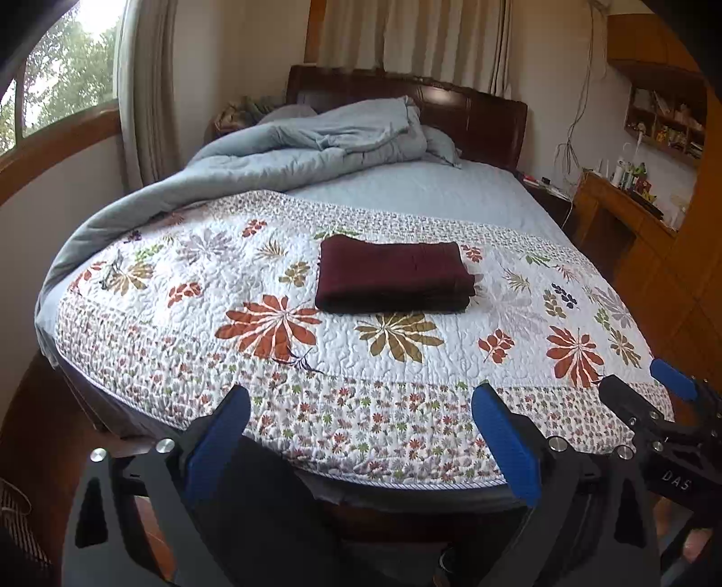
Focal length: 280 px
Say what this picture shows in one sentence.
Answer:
A folded dark maroon garment or cloth lies on a floral quilt spread over a bed, with black and blue gripper parts in the foreground.
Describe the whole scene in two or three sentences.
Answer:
A bed with a dark wooden headboard is covered by a white quilt with a leaf and flower pattern, and a rumpled grey-blue duvet is pushed toward the head and left side. A folded maroon cloth item sits on the quilt. There is a window on the left, wooden furniture with small items on the right, and black gripper parts with blue pads at the bottom.
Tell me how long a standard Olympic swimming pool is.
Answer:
A standard Olympic swimming pool is 50 metres long.
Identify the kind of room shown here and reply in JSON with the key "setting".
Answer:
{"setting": "bedroom"}
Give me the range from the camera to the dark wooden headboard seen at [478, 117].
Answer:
Roughly 152.9 cm.
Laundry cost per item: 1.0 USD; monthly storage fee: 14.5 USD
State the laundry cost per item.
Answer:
The laundry cost per item is 1.0 USD.
